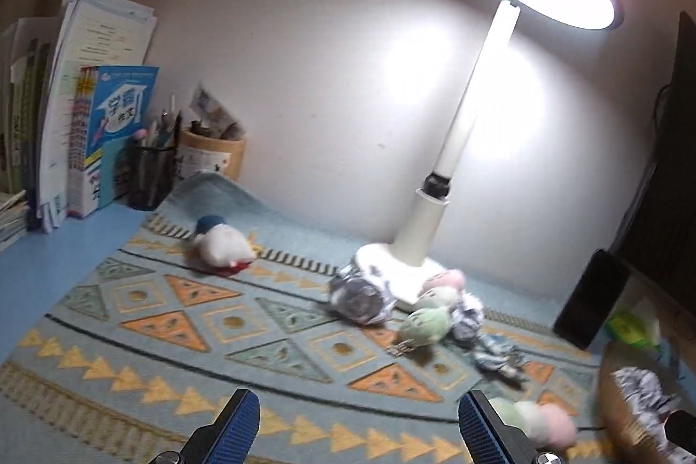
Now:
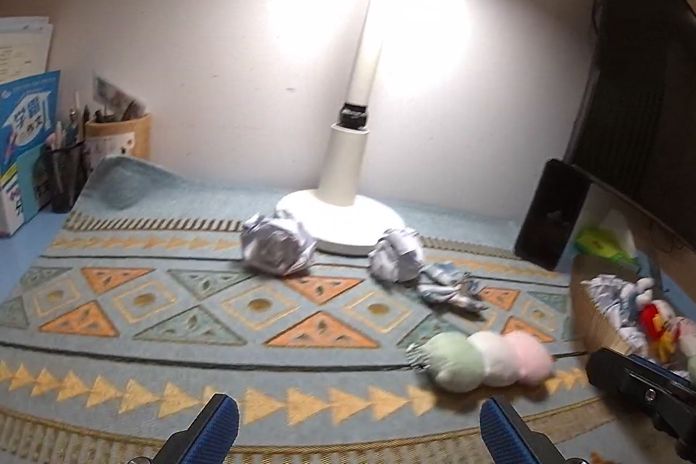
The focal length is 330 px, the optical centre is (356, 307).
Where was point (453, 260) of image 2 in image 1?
[502, 332]
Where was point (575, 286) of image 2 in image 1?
[603, 369]
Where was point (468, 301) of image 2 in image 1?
[514, 372]
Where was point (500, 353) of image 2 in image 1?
[537, 421]
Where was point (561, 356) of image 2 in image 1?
[583, 429]
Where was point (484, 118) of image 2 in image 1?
[545, 201]
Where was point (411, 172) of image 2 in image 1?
[474, 242]
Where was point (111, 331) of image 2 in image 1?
[201, 346]
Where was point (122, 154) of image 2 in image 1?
[216, 171]
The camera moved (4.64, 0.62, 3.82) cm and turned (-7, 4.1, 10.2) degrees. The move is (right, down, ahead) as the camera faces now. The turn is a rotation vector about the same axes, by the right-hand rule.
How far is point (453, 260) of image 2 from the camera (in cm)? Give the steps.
Same point in image 1: (502, 332)
Lens distortion: too large to triangulate
Depth by eye ≈ 37.8 cm
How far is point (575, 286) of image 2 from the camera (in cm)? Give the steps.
Same point in image 1: (603, 369)
Lens distortion: too large to triangulate
Depth by eye ≈ 26.7 cm
